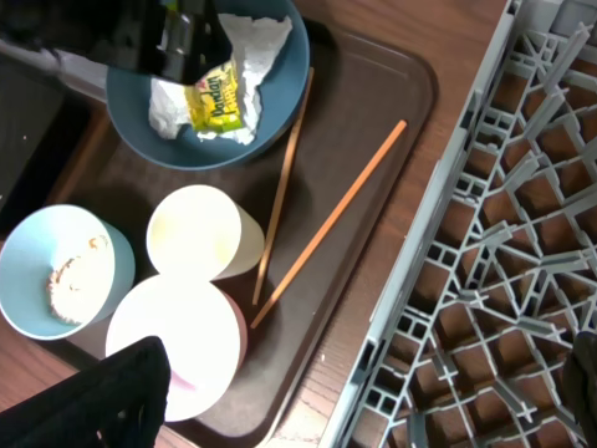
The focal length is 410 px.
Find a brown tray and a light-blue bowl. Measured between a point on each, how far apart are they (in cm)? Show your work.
Brown tray: pixel (373, 81), depth ~ 40.5 cm
Light-blue bowl: pixel (47, 240), depth ~ 39.0 cm
Gap across the image ~ 35.6 cm
Depth gap = 40.5 - 39.0 = 1.5 cm
Total distance = sqrt(gap across the image**2 + depth gap**2) = sqrt(35.6**2 + 1.5**2) = 35.6 cm
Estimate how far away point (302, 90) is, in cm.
36.0
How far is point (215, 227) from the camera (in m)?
0.311
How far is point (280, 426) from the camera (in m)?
0.359
